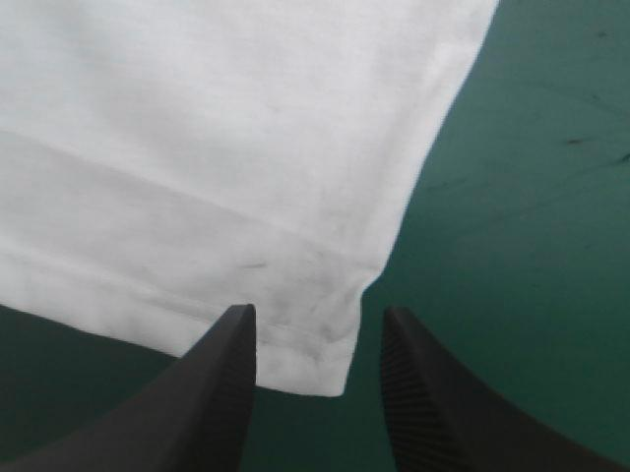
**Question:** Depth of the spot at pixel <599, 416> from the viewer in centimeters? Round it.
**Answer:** 18 cm

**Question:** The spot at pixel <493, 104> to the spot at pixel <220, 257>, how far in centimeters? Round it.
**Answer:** 10 cm

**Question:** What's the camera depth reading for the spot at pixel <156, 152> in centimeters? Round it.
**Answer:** 16 cm

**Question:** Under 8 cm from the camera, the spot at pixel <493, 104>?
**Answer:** no

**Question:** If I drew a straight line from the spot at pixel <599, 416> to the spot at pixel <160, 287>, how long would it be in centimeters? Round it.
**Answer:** 17 cm

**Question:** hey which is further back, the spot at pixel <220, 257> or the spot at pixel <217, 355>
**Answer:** the spot at pixel <220, 257>

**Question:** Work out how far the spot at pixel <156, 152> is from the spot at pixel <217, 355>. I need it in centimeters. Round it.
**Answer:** 8 cm

